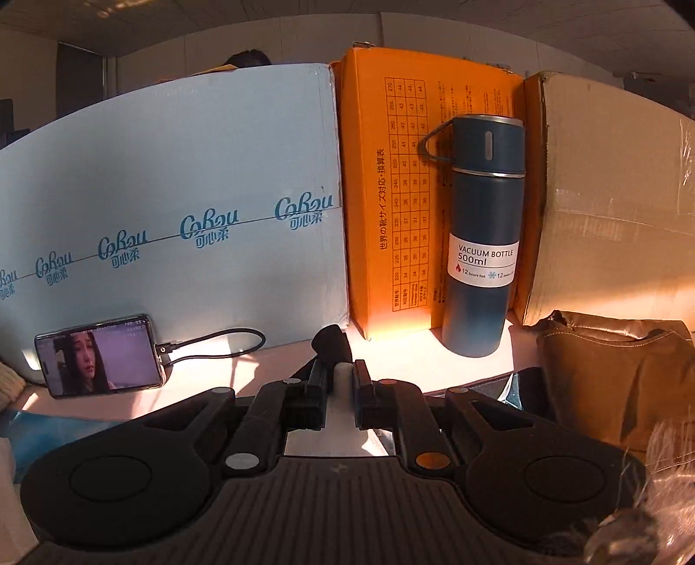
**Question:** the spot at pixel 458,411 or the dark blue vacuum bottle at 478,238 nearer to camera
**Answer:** spot at pixel 458,411

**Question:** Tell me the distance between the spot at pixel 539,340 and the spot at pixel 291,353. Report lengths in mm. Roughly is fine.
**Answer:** 264

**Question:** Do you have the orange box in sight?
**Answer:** Yes.

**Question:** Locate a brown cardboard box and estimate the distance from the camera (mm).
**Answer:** 608,196, 236 mm

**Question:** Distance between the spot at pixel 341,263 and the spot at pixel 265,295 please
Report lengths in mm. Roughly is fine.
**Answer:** 84

